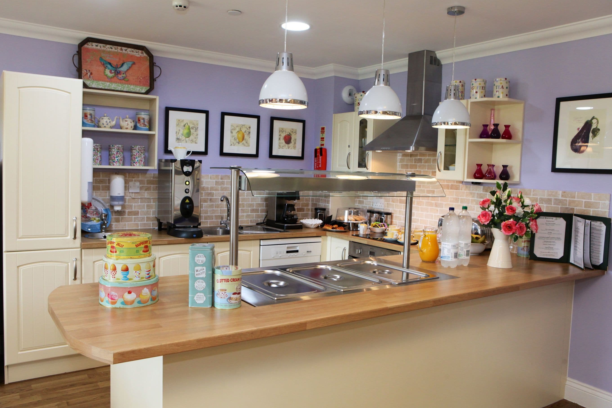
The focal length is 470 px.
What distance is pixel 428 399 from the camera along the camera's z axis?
2.39m

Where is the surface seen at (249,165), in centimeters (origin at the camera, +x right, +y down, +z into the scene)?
(-58, -39, 484)

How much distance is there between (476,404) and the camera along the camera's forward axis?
2.64m

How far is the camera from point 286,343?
187 cm

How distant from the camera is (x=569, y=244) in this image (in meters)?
3.19

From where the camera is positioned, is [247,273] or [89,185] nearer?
[247,273]

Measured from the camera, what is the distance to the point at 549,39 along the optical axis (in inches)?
132

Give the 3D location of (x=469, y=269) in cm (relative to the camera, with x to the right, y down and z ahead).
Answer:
(102, 40, 293)

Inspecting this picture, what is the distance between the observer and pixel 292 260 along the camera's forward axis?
4.38m

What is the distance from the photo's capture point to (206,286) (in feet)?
6.06

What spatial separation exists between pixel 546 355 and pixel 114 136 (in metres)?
3.73

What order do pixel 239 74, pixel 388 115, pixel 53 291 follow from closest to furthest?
1. pixel 53 291
2. pixel 388 115
3. pixel 239 74

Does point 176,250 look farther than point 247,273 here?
Yes

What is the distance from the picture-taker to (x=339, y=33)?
359 centimetres

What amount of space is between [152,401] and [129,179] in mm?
2796

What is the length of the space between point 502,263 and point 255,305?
179 cm

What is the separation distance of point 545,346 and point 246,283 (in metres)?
2.10

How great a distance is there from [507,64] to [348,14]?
4.51ft

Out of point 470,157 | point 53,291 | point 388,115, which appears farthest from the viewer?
point 470,157

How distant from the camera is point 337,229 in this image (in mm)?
4625

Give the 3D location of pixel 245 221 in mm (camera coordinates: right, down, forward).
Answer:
(-623, 174, 4823)

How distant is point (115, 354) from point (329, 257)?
3.30 m

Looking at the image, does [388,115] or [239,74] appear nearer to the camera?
[388,115]
